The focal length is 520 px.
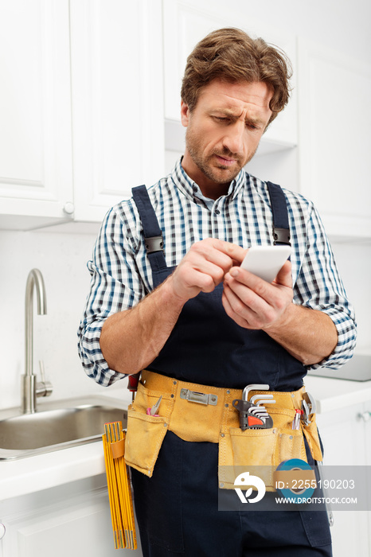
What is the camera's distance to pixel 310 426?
3.31 ft

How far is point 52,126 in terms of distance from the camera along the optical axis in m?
1.36

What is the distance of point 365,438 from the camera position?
1807 millimetres

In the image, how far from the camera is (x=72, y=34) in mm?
1397

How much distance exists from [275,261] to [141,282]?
16.1 inches

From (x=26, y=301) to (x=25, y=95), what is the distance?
1.91 feet

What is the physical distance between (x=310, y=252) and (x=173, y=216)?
11.7 inches

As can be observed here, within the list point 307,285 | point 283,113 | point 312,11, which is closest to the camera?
point 307,285

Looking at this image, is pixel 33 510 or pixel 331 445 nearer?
pixel 33 510

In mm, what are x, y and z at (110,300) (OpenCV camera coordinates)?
(-145, 42, 993)

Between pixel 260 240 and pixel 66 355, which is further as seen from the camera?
pixel 66 355

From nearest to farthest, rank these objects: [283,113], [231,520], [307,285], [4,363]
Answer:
[231,520], [307,285], [4,363], [283,113]

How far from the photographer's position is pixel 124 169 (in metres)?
1.50

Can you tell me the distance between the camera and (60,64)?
54.1 inches

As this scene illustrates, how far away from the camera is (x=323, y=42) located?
254 centimetres

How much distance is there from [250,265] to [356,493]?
143 centimetres

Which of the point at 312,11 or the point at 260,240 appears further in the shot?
the point at 312,11

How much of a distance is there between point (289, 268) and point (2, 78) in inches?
36.7

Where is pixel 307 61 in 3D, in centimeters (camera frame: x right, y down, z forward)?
(48, -85, 203)

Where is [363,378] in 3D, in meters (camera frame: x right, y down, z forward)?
(0.65, 0.36, 1.88)

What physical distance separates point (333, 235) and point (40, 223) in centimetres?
121

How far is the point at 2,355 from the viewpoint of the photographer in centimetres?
160

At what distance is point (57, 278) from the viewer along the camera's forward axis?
5.64ft
